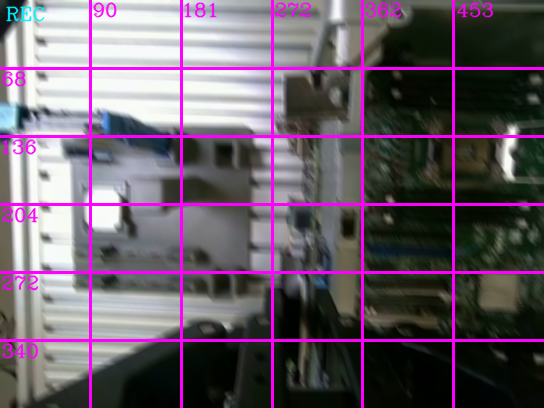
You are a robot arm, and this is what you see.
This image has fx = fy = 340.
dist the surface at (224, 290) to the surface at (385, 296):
18.9 centimetres.
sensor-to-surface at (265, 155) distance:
40.5 centimetres.
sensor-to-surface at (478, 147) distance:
37.2 centimetres.
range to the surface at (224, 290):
39.3 centimetres.
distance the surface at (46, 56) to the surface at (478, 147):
52.2 centimetres.
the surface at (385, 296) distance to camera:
39.3 centimetres.
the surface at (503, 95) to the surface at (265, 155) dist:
27.3 centimetres.
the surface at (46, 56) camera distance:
40.4 centimetres.
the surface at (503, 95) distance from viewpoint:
36.5 centimetres.
